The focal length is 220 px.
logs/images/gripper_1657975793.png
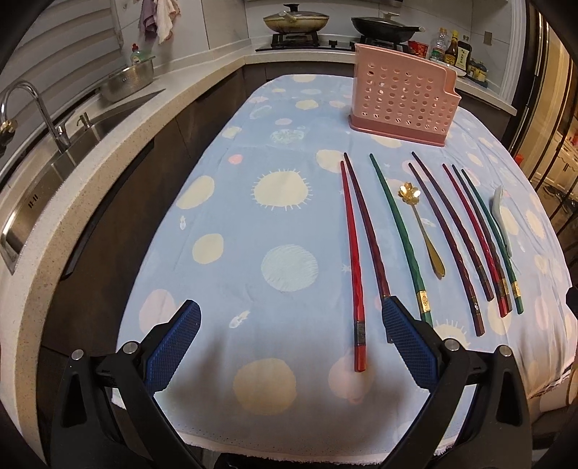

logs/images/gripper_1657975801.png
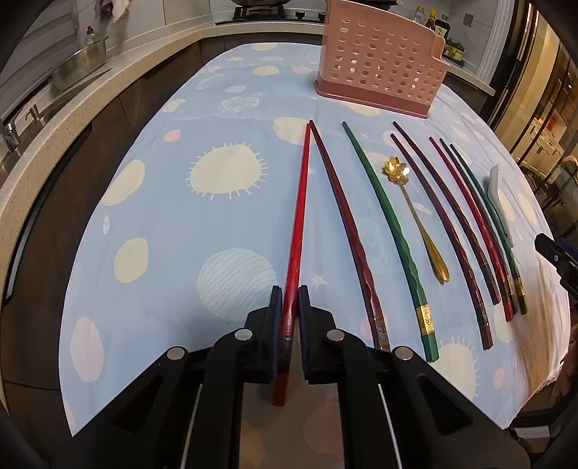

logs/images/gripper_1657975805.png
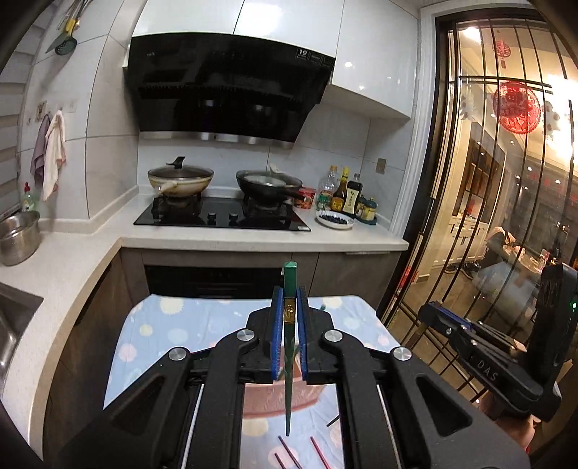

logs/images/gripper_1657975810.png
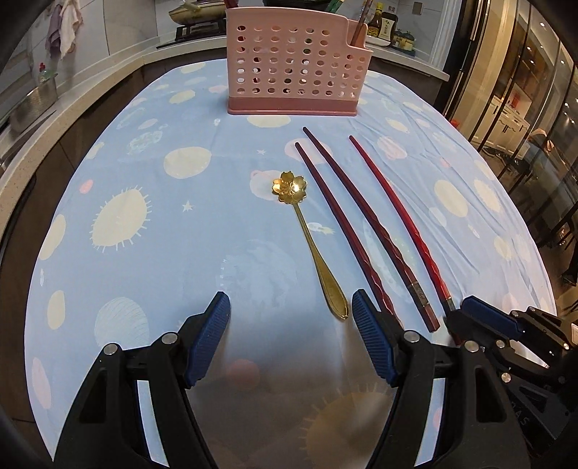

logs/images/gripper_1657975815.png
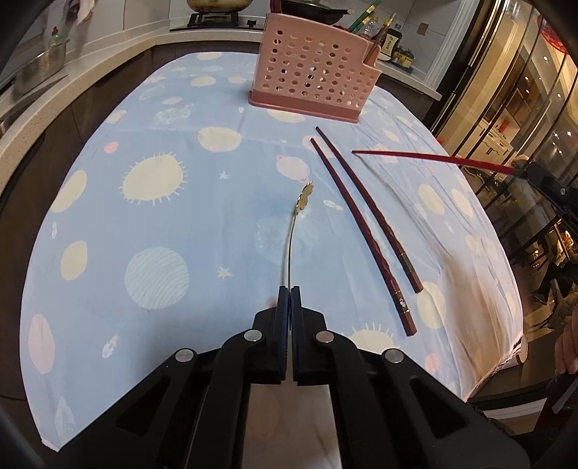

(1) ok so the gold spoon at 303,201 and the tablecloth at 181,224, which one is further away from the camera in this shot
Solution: The gold spoon.
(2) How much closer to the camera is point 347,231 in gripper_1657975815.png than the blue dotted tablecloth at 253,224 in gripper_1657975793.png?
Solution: 1.1 inches.
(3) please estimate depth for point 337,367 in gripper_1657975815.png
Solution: About 2.4 inches.
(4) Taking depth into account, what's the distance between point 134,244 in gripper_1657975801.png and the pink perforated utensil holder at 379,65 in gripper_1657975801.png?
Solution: About 13.1 inches.
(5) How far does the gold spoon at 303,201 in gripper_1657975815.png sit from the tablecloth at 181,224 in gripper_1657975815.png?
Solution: About 4.0 inches.
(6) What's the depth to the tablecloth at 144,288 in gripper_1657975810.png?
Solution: About 4.9 inches.
